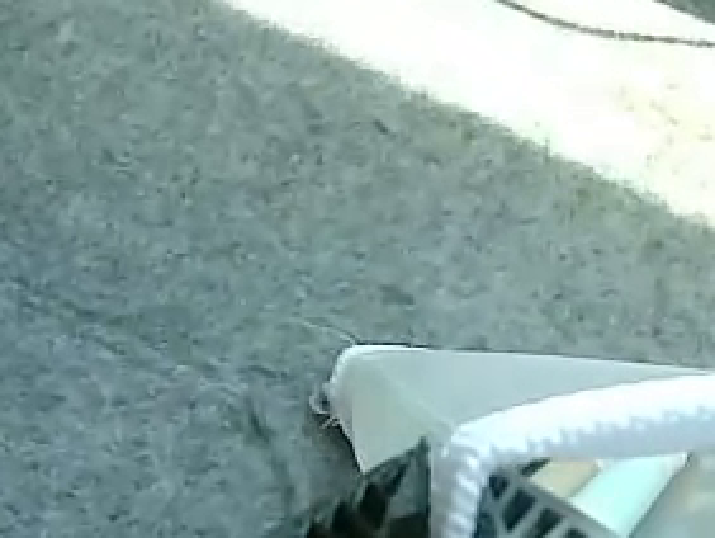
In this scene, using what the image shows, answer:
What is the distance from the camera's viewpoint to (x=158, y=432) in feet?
1.01

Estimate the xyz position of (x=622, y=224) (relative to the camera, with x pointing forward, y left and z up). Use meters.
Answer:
(0.340, -0.080, 0.014)

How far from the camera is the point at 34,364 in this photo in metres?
0.31

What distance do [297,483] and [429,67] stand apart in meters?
0.14

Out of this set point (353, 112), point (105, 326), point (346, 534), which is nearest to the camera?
point (346, 534)

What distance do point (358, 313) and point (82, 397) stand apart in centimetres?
7.7

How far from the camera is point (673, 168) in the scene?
1.147 feet

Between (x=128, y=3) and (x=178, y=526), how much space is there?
163 mm

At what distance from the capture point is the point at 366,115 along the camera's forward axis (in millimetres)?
351

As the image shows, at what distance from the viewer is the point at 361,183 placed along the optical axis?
0.34 m

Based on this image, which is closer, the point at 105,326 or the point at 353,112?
the point at 105,326

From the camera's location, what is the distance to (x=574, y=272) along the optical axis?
1.091 ft

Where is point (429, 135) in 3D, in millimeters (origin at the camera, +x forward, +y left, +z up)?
(350, -22, 40)

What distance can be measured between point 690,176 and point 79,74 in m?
0.19

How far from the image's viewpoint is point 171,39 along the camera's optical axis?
35.9 centimetres

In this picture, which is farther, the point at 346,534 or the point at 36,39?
the point at 36,39

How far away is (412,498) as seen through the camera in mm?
130

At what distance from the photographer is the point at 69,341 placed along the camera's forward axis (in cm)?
31.6

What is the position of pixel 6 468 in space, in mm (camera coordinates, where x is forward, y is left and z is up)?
(301, 89, -51)

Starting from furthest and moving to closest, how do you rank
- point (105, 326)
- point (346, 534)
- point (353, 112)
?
point (353, 112), point (105, 326), point (346, 534)

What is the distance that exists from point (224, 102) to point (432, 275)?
0.08 m

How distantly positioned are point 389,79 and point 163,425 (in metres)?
0.13
